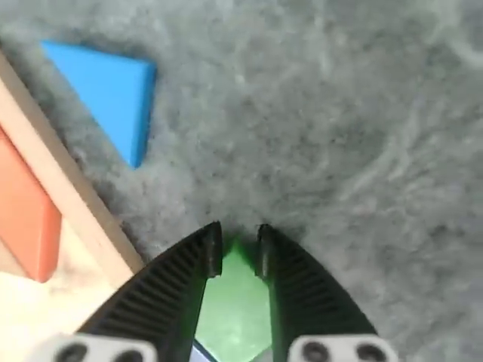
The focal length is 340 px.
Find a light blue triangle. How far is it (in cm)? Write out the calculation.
Location: (115, 84)
Endpoints: (86, 106), (147, 62)
Apparent size = sqrt((147 - 86)^2 + (106 - 62)^2) = 75 px
Real size: about 2.5 cm
Depth = focal length * real size / apparent size = 340 * 2.5 / 75 = 11.3 cm
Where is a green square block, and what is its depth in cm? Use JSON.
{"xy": [234, 331], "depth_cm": 12.3}
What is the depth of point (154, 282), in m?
0.094
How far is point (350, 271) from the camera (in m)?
0.118
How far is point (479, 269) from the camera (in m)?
0.111
